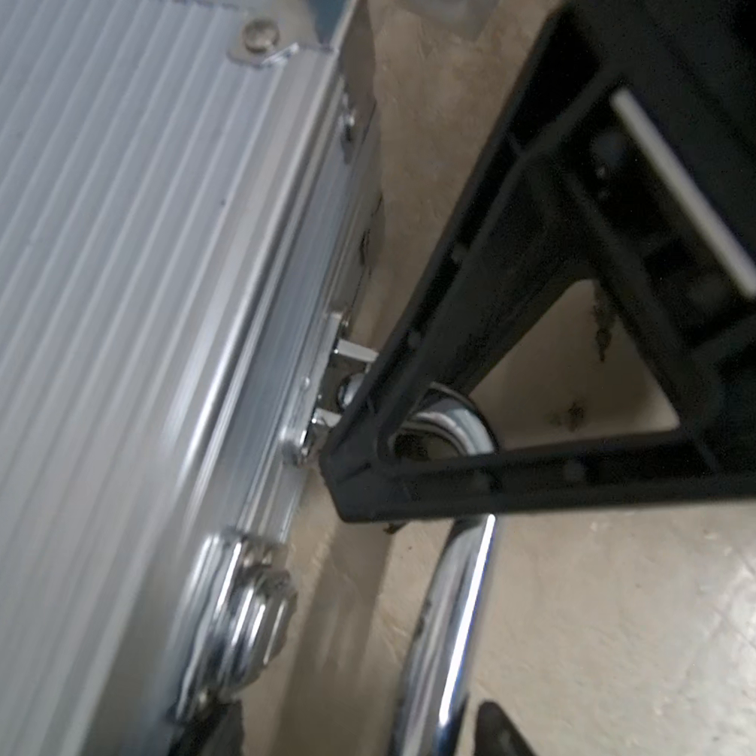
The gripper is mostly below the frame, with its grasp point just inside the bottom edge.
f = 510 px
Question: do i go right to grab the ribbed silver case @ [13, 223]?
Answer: no

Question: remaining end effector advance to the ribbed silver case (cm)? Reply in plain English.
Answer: Depth-wise, along the approach, the ribbed silver case lies in front of the fingers by 2.3cm.

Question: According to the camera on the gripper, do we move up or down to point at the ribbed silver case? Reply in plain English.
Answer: In the camera picture, the vertical way to aim at the ribbed silver case is up.

